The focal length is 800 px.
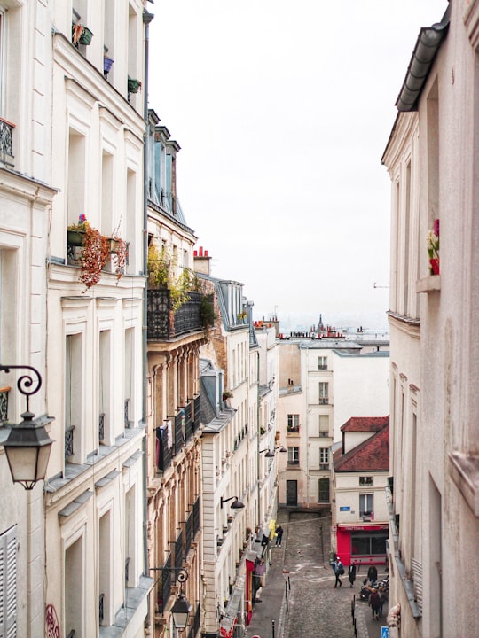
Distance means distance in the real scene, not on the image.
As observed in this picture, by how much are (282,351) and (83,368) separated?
54.0 metres

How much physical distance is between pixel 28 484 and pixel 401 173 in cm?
992

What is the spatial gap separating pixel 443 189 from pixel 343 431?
127 feet

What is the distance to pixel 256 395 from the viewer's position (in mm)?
44688

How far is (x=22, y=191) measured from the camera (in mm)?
8727

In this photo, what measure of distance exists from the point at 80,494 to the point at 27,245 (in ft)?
13.8

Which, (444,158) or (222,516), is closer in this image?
(444,158)

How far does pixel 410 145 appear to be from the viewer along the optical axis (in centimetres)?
1303

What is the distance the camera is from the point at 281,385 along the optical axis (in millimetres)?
65750

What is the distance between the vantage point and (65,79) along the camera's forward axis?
10.7 meters

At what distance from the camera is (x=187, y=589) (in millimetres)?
22094

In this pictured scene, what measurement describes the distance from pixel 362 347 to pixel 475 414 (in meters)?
61.1

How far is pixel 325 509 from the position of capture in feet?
194

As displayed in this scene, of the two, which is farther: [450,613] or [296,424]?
[296,424]

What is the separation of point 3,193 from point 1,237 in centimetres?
45

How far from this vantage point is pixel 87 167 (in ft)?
38.4

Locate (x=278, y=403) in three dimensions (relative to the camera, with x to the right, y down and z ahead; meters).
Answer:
(2.90, 6.37, 60.22)

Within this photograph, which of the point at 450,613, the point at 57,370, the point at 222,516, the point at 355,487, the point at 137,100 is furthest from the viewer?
the point at 355,487

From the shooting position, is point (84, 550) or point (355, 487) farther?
point (355, 487)

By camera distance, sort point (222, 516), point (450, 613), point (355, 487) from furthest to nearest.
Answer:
point (355, 487) > point (222, 516) > point (450, 613)

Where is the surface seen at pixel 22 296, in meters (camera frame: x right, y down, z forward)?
(-2.44, -0.25, 9.01)

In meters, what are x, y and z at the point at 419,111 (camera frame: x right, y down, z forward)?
(2.24, -2.59, 9.99)

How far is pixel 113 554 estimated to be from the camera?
13.5 meters
